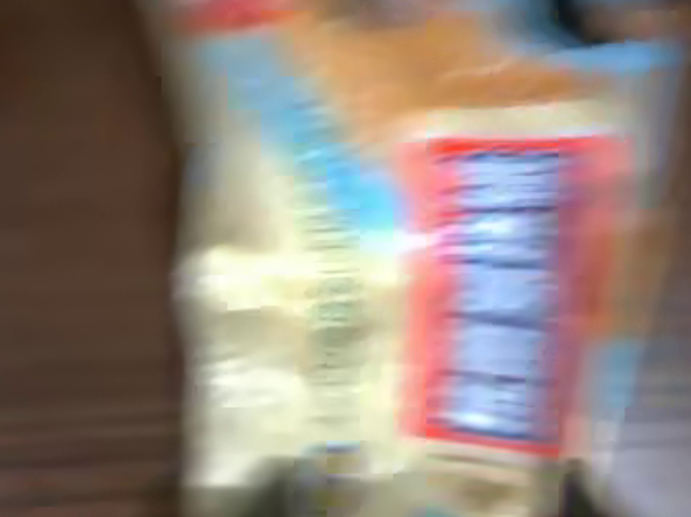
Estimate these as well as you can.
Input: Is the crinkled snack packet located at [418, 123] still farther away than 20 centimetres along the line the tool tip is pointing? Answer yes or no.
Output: No
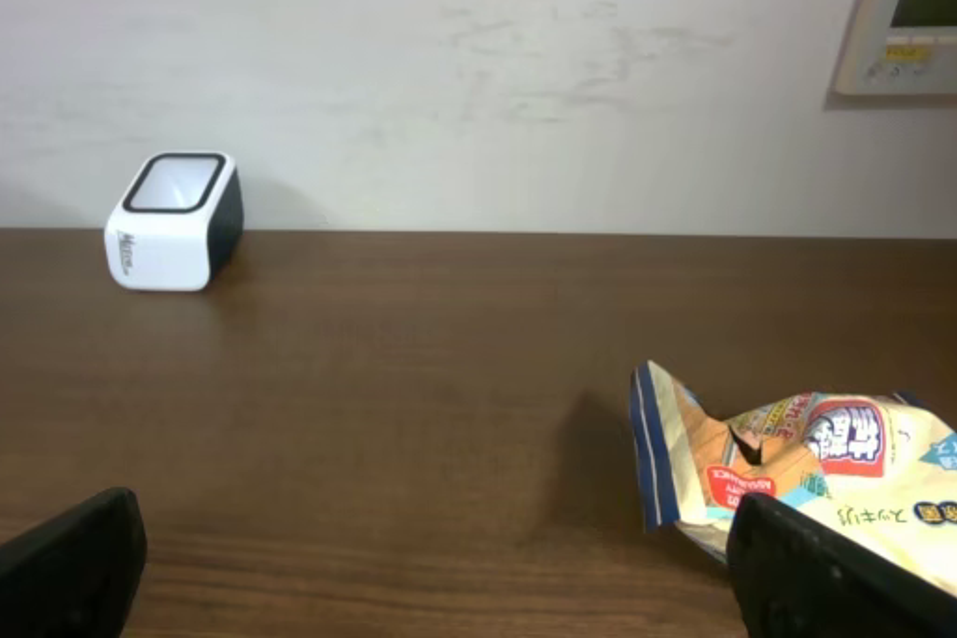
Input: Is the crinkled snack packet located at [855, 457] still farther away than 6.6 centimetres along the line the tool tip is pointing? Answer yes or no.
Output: Yes
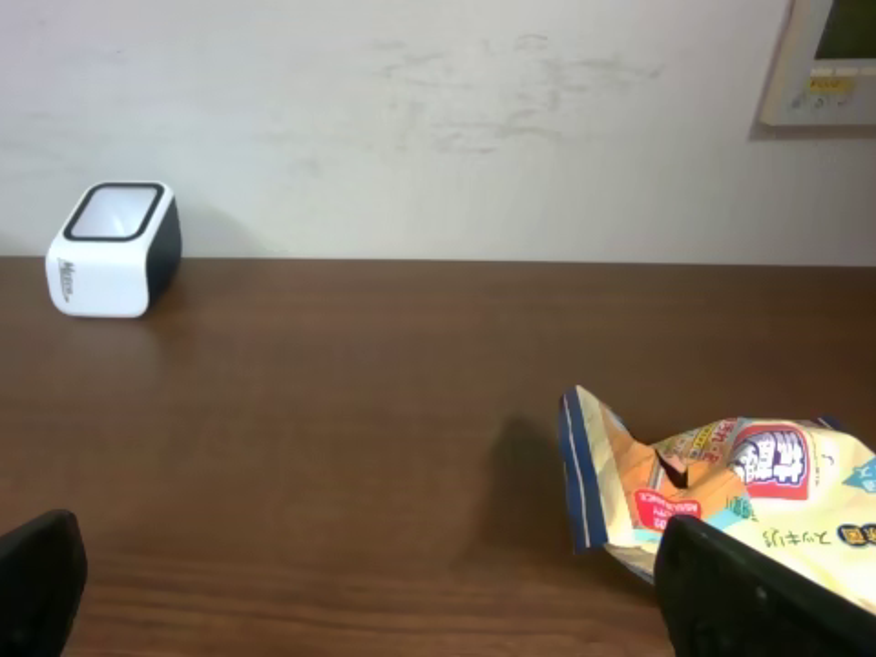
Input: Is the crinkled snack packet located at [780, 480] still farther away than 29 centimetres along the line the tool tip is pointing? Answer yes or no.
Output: No
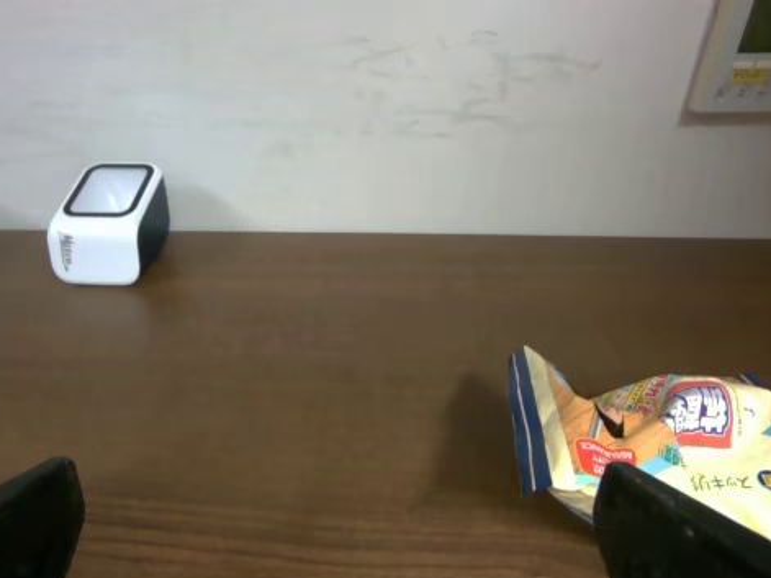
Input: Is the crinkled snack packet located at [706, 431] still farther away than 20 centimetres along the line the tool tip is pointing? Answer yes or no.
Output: No
